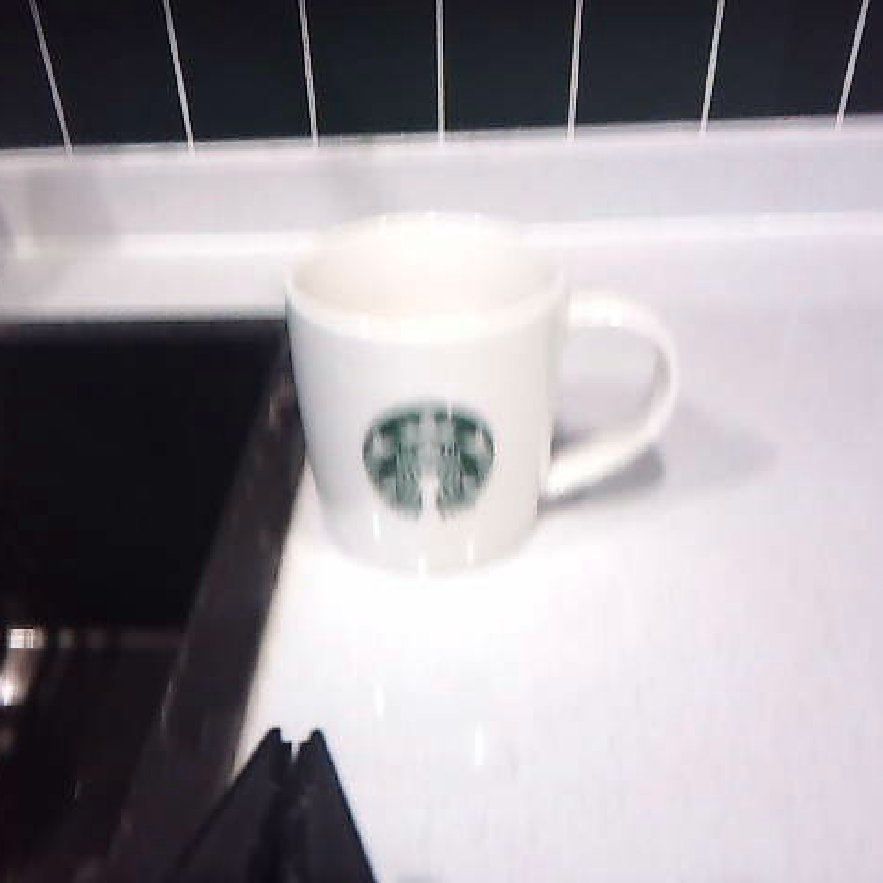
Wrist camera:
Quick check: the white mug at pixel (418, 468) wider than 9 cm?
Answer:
Yes
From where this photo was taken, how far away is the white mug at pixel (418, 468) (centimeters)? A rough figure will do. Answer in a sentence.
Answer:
The white mug at pixel (418, 468) appears at a camera distance of 25 cm.
